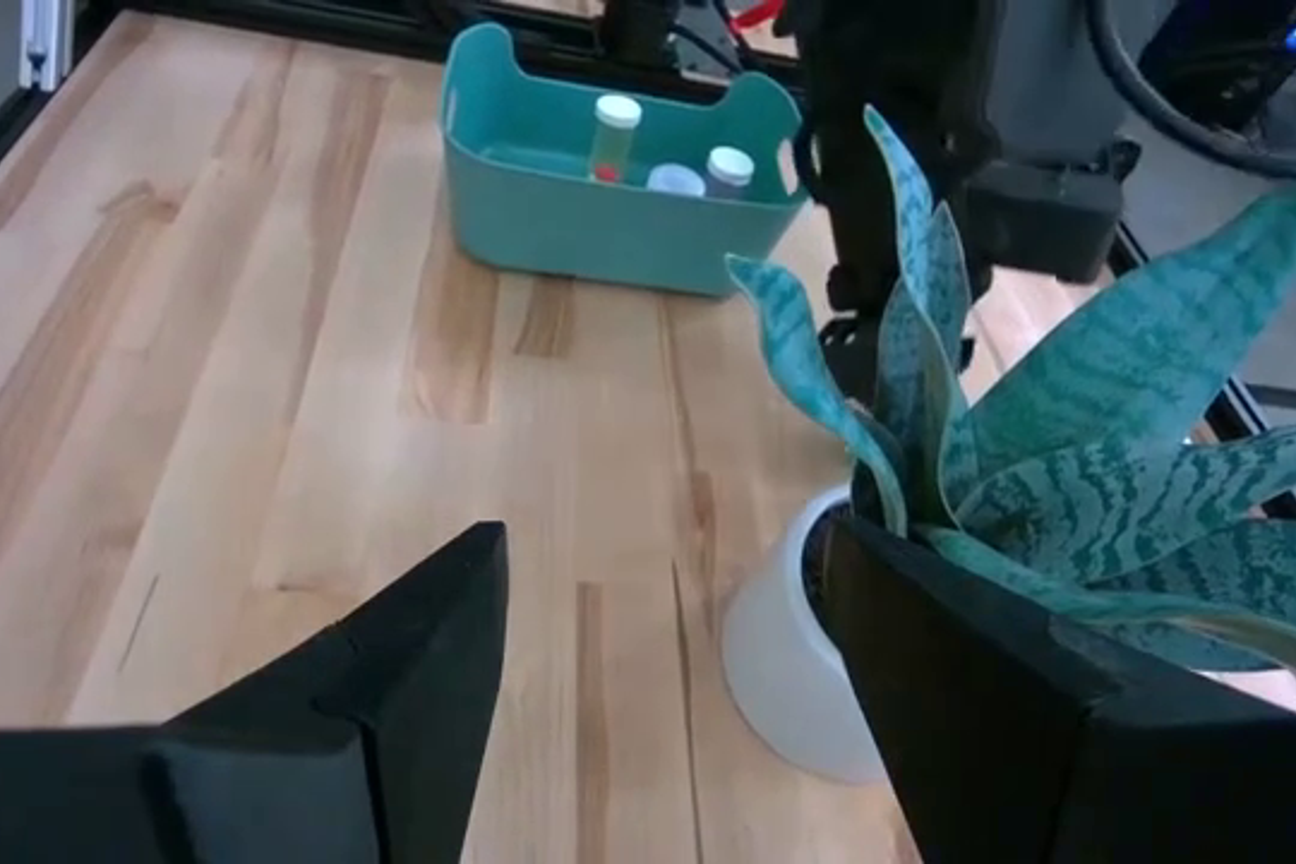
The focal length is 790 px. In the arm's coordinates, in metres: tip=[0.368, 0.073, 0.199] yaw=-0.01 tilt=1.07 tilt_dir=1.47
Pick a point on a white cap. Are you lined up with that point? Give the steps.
White cap: pixel (618, 109)
Where the gripper would land if it went straight down: below the picture
Gap right in the picture ≈ 0.016 m
Gap up in the picture ≈ 0.383 m
Picture right, in the arm's axes = (cos(yaw), sin(yaw)) = (cos(-0.01), sin(-0.01)) = (1.000, -0.010)
Picture up, in the arm's axes = (-sin(yaw), cos(yaw)) = (0.010, 1.000)
Move = gap right * picture right + gap up * picture up = 0.016 * (1.000, -0.010) + 0.383 * (0.010, 1.000) = (0.020, 0.383) m
New position = tip + move = (0.368, 0.073) + (0.020, 0.383) = (0.388, 0.456) m
Distance to move = sqrt(0.020^2 + 0.383^2) = 0.384 m
Lined up (within 0.02 m)? 0.384 >= 0.02, so no
